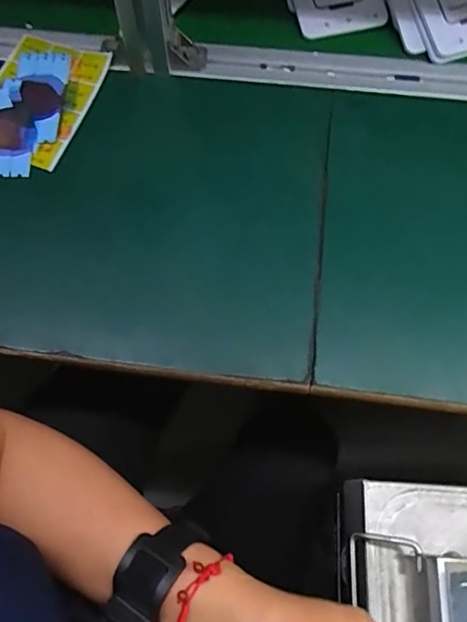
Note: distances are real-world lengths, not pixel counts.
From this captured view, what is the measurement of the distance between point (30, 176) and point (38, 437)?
0.775 ft

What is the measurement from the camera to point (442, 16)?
479 millimetres

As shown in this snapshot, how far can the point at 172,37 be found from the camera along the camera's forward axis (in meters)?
0.448

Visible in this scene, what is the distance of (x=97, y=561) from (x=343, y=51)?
49.8 cm

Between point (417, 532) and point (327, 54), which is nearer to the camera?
point (417, 532)

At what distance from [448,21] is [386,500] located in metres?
0.438

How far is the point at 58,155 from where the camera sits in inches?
17.47

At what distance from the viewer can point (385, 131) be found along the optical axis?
0.475 m

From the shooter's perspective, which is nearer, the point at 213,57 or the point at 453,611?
the point at 453,611

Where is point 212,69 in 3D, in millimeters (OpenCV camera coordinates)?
(-22, -235, 485)

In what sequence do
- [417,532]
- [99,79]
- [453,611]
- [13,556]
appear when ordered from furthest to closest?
[99,79], [417,532], [453,611], [13,556]

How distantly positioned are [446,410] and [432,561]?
0.353ft

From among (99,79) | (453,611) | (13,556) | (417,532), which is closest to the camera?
(13,556)

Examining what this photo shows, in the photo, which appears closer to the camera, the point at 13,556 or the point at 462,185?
the point at 13,556

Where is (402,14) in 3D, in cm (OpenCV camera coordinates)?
(16.0, -28.3, 48.6)

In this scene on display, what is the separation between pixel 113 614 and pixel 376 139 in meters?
0.441

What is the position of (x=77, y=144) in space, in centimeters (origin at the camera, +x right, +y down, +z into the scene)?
(-14.8, -15.7, 46.1)

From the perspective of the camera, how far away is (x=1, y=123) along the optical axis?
1.483 ft

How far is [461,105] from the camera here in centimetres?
47.7

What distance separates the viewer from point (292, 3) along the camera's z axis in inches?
19.63

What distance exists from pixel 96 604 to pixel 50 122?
1.301ft

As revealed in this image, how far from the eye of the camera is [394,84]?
0.485m

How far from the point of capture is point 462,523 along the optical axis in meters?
0.375
